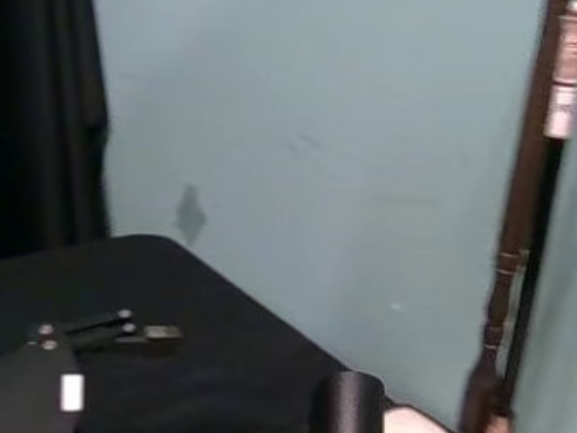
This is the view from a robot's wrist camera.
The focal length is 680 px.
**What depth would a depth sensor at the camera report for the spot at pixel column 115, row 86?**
0.847 meters

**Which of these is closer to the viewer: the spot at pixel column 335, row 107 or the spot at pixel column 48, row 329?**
The spot at pixel column 48, row 329

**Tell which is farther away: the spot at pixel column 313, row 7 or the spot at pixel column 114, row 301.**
The spot at pixel column 114, row 301

